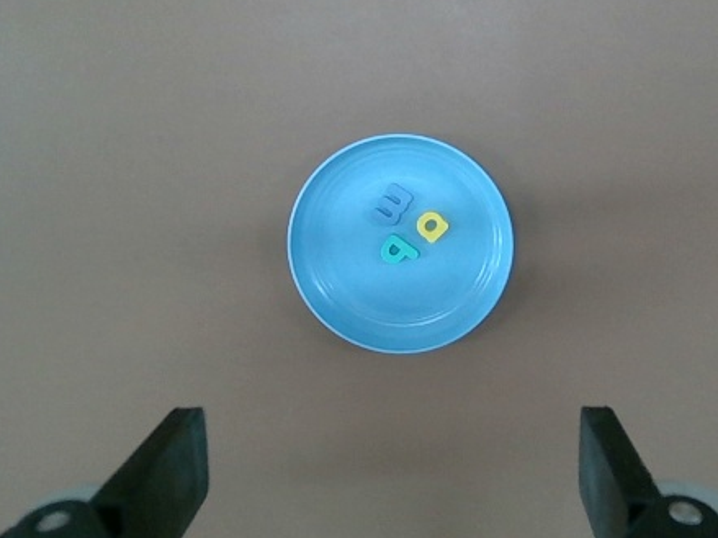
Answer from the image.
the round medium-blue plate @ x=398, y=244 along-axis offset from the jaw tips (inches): 16
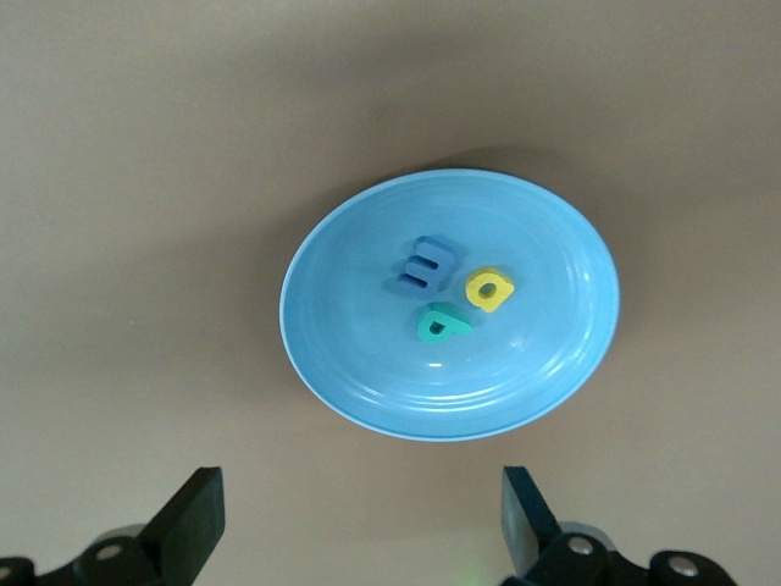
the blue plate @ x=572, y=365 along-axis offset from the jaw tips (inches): 5
